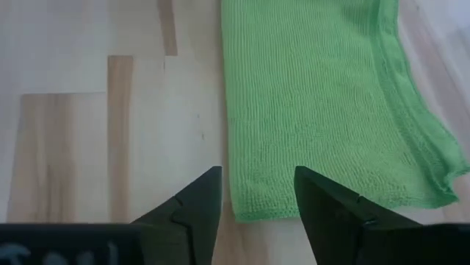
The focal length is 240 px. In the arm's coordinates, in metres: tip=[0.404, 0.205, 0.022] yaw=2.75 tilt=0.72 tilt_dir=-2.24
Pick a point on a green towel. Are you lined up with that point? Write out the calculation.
Green towel: at (330, 114)
Where the gripper would land if lowered vertically: (240, 183)
Offset right in the image ≈ 0.069 m
Offset up in the image ≈ 0.052 m
Image right, in the arm's axes = (cos(yaw), sin(yaw)) = (cos(2.75), sin(2.75)) = (-0.924, 0.382)
Image up, in the arm's axes = (-sin(yaw), cos(yaw)) = (-0.382, -0.924)
Move = offset right * image right + offset up * image up = 0.069 * (-0.924, 0.382) + 0.052 * (-0.382, -0.924) = (-0.084, -0.022) m
New position = tip + move = (0.404, 0.205) + (-0.084, -0.022) = (0.320, 0.183) m
Distance to move = sqrt((-0.084)^2 + (-0.022)^2) = 0.087 m
Lined up (within 0.02 m)? 0.087 >= 0.02, so no
